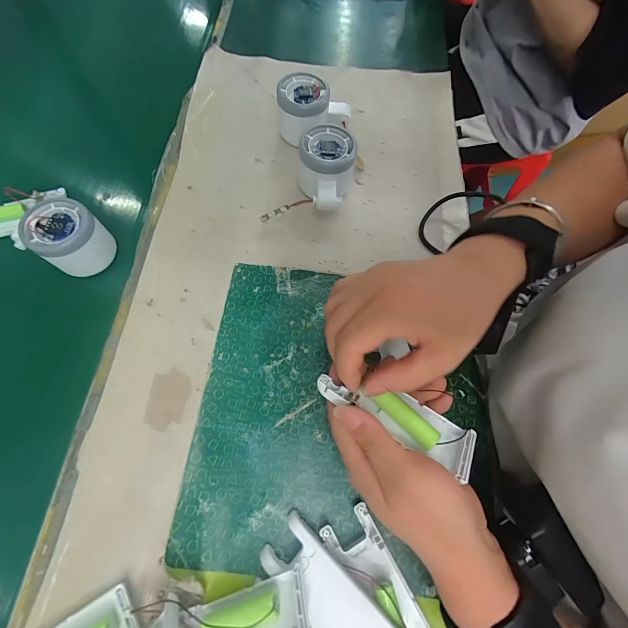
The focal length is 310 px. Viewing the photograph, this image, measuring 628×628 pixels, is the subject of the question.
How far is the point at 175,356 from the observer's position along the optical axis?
27.4 centimetres

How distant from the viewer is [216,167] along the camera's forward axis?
0.359m

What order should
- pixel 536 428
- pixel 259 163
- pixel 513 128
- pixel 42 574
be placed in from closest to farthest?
pixel 536 428, pixel 42 574, pixel 259 163, pixel 513 128

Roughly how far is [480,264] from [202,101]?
409mm

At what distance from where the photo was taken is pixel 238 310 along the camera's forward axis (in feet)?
0.954

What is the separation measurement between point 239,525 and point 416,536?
0.135 meters

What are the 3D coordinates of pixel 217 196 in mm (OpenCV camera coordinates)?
(-107, -130, 339)

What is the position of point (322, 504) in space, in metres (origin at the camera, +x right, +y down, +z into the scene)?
(0.007, 0.148, 0.238)

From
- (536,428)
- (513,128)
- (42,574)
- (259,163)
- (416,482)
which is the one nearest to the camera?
(416,482)

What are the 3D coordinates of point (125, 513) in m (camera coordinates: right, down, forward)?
(-0.142, 0.150, 0.230)

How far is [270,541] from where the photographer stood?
0.228 metres

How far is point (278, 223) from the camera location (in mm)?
331

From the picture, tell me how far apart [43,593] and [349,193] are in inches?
16.71

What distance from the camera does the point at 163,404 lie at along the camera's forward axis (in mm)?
258

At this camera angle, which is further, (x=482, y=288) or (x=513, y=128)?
(x=513, y=128)

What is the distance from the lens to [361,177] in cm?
36.3

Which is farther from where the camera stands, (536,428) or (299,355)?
(299,355)

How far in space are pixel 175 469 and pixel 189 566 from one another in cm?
6.5

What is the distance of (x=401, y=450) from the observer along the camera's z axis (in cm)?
17.3

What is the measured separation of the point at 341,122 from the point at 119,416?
1.249 feet

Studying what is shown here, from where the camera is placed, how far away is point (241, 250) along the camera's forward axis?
31.7cm

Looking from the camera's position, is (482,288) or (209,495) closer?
(482,288)

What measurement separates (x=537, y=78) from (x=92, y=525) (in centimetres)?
99.1
